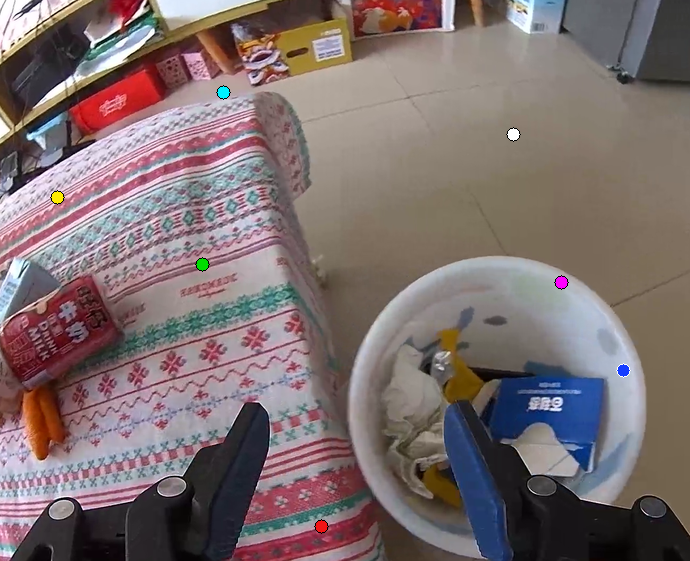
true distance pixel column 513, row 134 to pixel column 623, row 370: 75.7 cm
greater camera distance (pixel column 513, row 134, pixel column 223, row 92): pixel column 223, row 92
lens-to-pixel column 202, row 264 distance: 26.1 cm
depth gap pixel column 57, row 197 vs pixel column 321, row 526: 17.6 cm
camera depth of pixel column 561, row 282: 22.0 cm
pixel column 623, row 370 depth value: 18.8 cm
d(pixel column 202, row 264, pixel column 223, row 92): 95.5 cm
